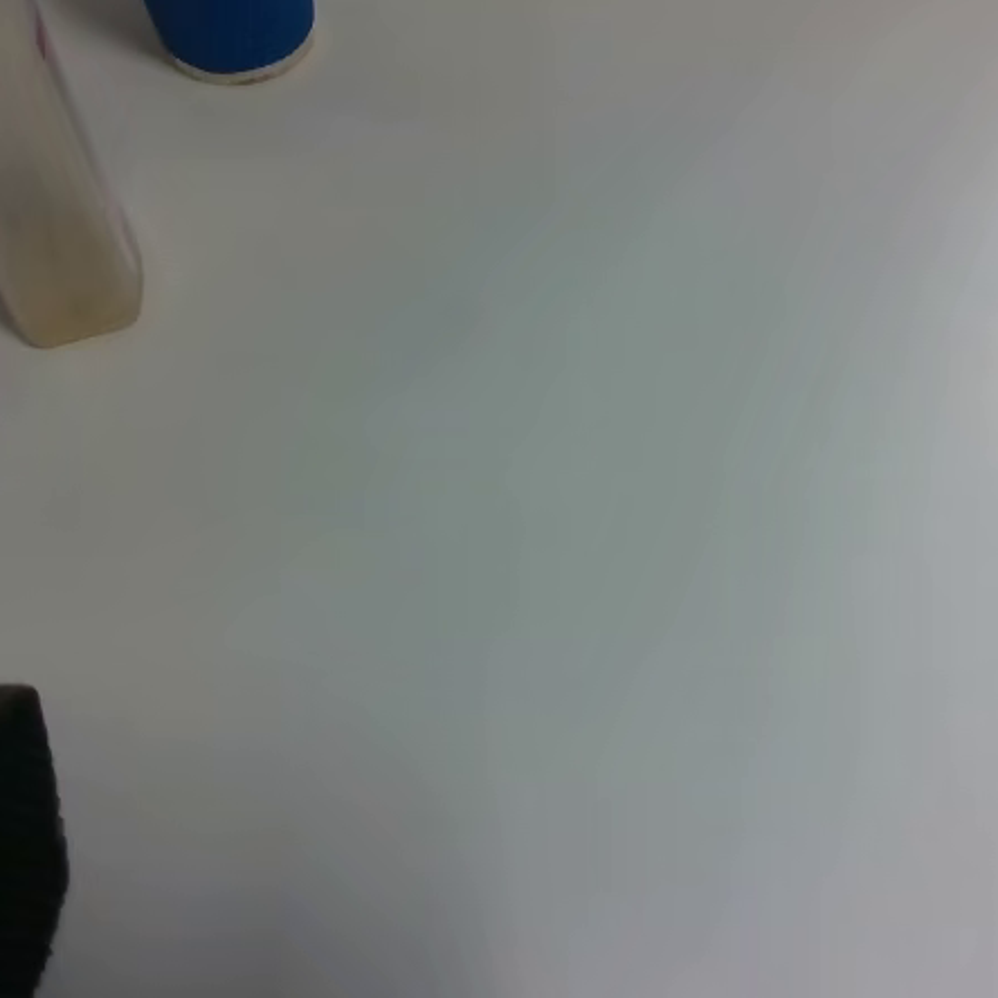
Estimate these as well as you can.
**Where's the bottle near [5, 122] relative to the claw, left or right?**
Hmm, left.

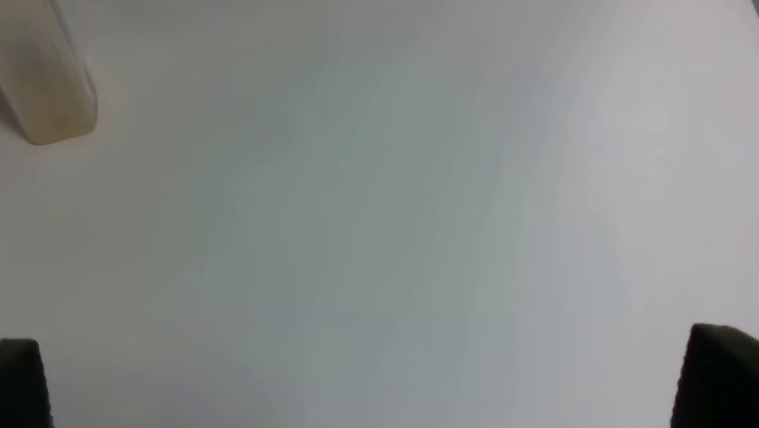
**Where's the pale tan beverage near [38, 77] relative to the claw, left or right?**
Hmm, left.

